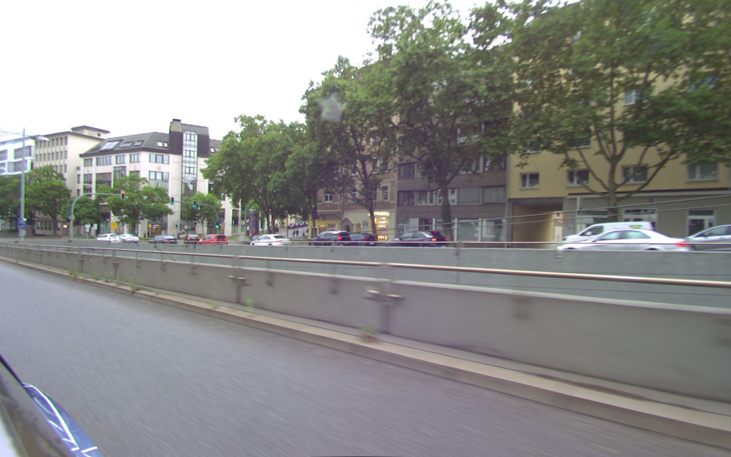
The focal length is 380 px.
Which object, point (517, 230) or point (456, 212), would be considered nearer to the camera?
point (517, 230)

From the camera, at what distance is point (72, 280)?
40.1 feet

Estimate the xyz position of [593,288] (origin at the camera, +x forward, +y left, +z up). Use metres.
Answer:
(11.25, -6.92, -1.75)

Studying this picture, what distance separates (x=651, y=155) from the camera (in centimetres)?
2717

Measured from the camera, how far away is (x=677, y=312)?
10.0 m

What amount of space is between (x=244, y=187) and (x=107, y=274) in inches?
1561

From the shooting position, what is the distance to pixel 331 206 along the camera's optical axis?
161 feet

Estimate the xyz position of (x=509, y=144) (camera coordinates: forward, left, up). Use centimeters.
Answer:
(2455, -968, 516)

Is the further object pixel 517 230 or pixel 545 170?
pixel 517 230

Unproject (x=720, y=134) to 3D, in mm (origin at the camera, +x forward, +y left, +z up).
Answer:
(21450, -20379, 5101)

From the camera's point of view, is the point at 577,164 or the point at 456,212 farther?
the point at 456,212

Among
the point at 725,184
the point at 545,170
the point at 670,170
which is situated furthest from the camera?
the point at 545,170

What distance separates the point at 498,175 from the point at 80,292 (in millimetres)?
32800

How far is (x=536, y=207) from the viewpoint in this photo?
121 feet

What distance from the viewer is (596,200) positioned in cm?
2959

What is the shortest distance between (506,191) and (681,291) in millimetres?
25545

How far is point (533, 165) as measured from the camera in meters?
32.8

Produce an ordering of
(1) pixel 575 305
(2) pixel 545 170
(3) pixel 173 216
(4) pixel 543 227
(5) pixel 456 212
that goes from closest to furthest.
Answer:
(1) pixel 575 305 → (2) pixel 545 170 → (5) pixel 456 212 → (4) pixel 543 227 → (3) pixel 173 216

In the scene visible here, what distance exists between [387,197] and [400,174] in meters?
8.24

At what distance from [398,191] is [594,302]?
106 ft

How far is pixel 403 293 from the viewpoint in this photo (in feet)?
51.4

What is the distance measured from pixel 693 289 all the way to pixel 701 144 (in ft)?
52.0

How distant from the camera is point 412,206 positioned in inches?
1638
